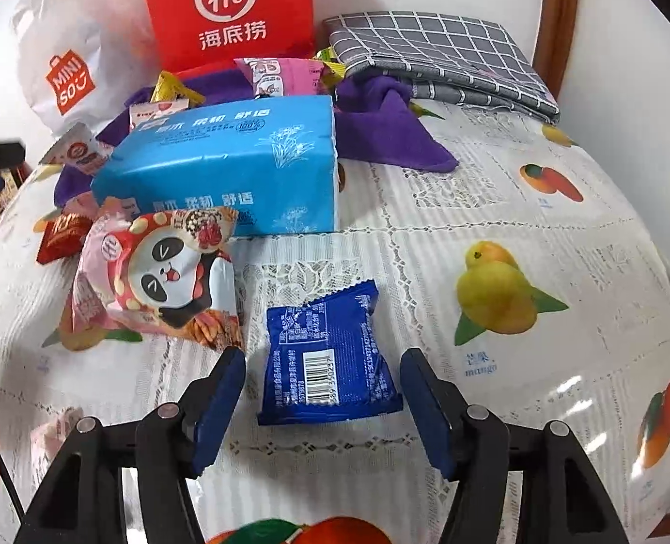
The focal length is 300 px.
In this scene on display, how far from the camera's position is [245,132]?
0.144m

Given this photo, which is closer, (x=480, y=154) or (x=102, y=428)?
(x=102, y=428)

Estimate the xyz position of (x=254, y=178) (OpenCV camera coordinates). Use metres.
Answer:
(-0.042, -0.049, 0.148)

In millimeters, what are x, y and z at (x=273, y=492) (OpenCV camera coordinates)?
(-24, 88, 94)

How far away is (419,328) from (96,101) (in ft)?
1.691

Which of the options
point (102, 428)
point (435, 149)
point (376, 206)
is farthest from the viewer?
point (435, 149)

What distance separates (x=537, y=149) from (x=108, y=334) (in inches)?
16.92

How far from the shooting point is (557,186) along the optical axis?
223 mm

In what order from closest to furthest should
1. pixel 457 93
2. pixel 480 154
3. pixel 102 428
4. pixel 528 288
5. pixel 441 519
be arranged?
pixel 102 428, pixel 441 519, pixel 528 288, pixel 480 154, pixel 457 93

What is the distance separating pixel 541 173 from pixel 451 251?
173 mm

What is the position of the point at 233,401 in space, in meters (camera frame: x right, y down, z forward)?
(-0.036, 0.047, 0.096)

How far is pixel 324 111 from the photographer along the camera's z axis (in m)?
0.162

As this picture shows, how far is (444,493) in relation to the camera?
9.2 centimetres

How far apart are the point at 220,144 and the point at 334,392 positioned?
133 mm

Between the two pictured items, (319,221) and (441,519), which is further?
(319,221)

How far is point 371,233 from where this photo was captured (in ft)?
0.588

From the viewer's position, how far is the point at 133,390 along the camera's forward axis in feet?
0.375

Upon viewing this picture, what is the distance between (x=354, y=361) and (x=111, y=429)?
0.289ft

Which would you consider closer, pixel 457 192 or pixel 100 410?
pixel 100 410

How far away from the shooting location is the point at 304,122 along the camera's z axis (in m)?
0.150

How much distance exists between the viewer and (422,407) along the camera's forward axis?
8.2 cm

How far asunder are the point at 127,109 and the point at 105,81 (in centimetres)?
8.9

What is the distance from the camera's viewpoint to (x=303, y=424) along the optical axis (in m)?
0.111
